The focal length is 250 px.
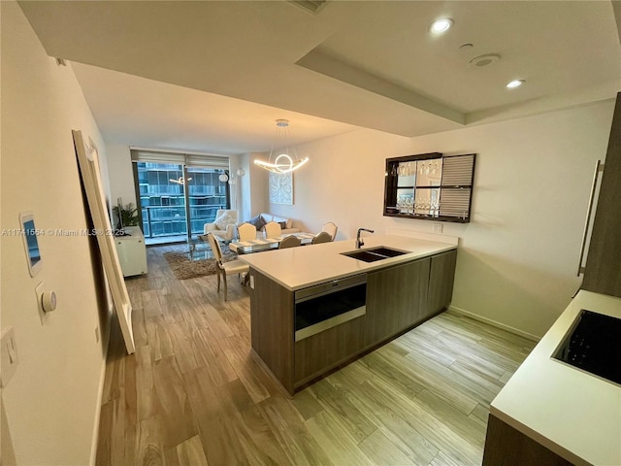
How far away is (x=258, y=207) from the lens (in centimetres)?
757

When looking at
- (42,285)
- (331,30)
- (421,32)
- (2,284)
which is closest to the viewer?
(2,284)

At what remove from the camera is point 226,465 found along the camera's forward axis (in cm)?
146

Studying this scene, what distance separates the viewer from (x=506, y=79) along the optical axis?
204 centimetres

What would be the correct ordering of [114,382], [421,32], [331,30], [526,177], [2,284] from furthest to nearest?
[526,177] → [114,382] → [421,32] → [331,30] → [2,284]

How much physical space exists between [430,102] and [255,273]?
241 cm

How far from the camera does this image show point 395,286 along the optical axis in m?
2.49

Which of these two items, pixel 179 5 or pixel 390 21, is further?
pixel 390 21

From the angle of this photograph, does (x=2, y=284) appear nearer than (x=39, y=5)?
Yes

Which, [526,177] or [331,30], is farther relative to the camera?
[526,177]

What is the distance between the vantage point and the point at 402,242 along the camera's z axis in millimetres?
3346

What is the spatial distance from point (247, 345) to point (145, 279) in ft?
9.84

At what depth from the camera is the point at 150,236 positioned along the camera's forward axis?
725 cm

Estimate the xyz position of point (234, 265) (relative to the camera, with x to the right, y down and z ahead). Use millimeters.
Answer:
(-1139, 486, 3691)

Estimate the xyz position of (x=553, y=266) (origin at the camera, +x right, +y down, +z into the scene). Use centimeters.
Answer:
(251, 35, 255)

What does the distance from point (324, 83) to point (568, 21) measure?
1401 mm

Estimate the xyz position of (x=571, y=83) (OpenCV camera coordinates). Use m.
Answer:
(2.20, -1.26, 2.08)

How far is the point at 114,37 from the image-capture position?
127cm

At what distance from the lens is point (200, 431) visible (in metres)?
1.66

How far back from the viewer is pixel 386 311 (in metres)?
2.49

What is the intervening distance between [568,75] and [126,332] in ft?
14.4

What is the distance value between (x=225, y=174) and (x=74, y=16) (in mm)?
7108

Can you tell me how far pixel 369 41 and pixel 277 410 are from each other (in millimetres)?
2606
